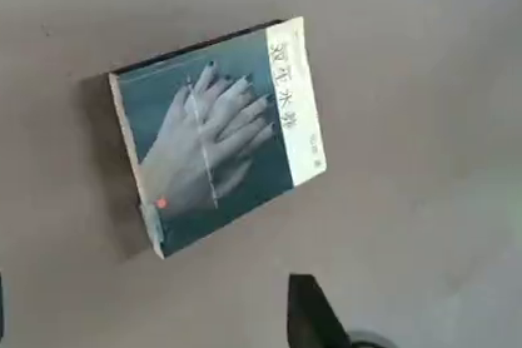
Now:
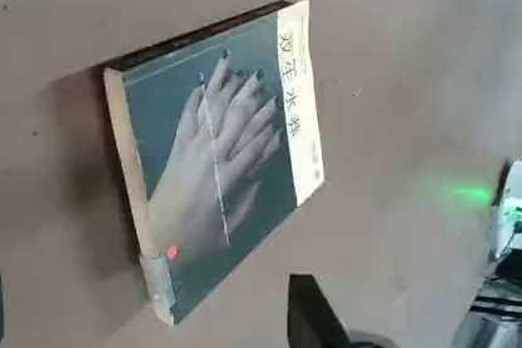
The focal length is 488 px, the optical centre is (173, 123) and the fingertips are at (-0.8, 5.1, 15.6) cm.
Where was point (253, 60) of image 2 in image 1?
[242, 67]
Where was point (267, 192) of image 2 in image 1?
[259, 170]
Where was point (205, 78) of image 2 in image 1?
[193, 79]
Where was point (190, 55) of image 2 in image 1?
[180, 63]
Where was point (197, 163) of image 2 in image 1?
[184, 141]
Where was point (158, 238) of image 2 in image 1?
[148, 192]
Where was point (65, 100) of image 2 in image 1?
[88, 95]
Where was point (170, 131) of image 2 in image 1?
[159, 117]
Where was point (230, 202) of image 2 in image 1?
[219, 173]
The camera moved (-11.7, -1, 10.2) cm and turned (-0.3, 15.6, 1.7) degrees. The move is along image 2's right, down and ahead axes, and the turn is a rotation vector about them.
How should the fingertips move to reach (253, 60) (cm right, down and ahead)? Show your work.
In image 1: (242, 67)
Lens distortion: small
Corrected for the turn = (242, 67) rotated by (0.3, -15.6, -1.7) degrees = (107, 64)
Shift in x = 107 - 253 = -146 px
Pixels from centre = 107 - 173 = -66 px
Depth = (focal length * move right - pixels from centre * move ahead) / shift = (488 * (-11.7) - (-66) * 10.2) / (-146) = (-5709.6 - (-673.2)) / (-146) = -5036.4 / (-146) = 34.5 cm
Right of the camera = (x - centre x) * depth / focal length = (253 - 173) * 34.5 / 488 = 5.7 cm
Down from the camera = (y - centre y) * depth / focal length = (60 - 123) * 34.5 / 488 = -4.5 cm
From the fingertips = (right, down, depth) - fingertips = (5.7, -4.5, 34.5) - (-0.8, 5.1, 15.6) = (6.5, -9.6, 18.9) cm
Between the fingers? no
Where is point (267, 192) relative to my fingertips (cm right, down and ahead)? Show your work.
In image 1: (259, 170)
Lens distortion: small
Corrected for the turn = (259, 170) rotated by (0.3, -15.6, -1.7) degrees = (126, 166)
Shift in x = 126 - 267 = -141 px
Pixels from centre = 126 - 173 = -47 px
Depth = (focal length * move right - pixels from centre * move ahead) / shift = (488 * (-11.7) - (-47) * 10.2) / (-141) = (-5709.6 - (-479.4)) / (-141) = -5230.2 / (-141) = 37.1 cm
Right of the camera = (x - centre x) * depth / focal length = (267 - 173) * 37.1 / 488 = 7.1 cm
Down from the camera = (y - centre y) * depth / focal length = (192 - 123) * 37.1 / 488 = 5.2 cm
From the fingertips = (right, down, depth) - fingertips = (7.1, 5.2, 37.1) - (-0.8, 5.1, 15.6) = (7.9, 0.1, 21.5) cm
Between the fingers? no
